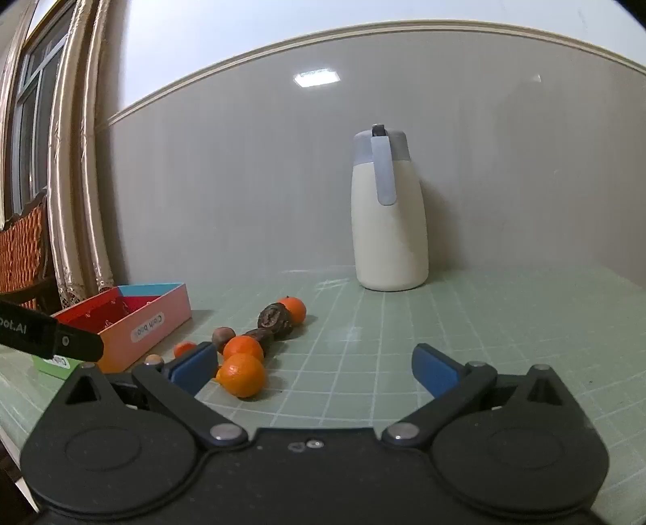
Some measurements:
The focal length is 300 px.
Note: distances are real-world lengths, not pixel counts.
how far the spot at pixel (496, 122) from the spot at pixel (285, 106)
~0.437 metres.
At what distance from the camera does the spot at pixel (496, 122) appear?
~0.458 metres.
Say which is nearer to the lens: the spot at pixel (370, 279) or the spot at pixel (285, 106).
The spot at pixel (370, 279).
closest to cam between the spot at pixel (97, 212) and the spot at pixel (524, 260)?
The spot at pixel (524, 260).
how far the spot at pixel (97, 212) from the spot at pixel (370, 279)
~0.806 metres.
